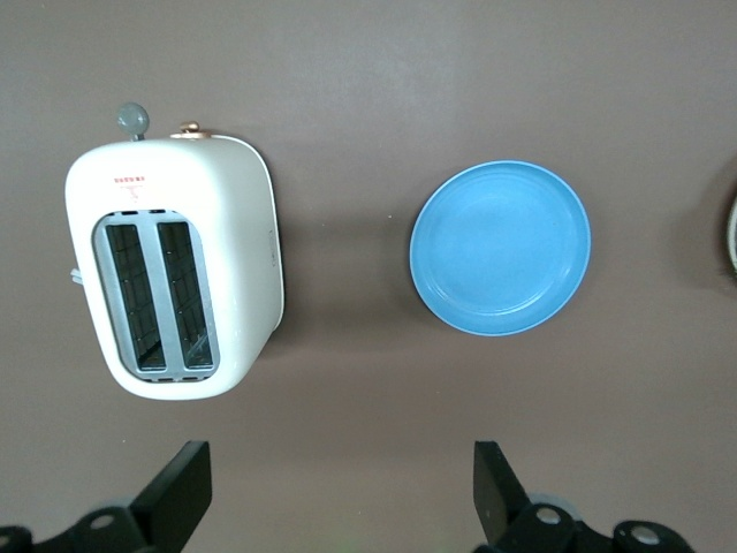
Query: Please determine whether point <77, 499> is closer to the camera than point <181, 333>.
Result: No
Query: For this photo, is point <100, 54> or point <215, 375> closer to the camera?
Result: point <215, 375>
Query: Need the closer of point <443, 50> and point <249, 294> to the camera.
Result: point <249, 294>
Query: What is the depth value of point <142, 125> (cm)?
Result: 34.0
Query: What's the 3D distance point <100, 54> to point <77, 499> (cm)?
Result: 59.1
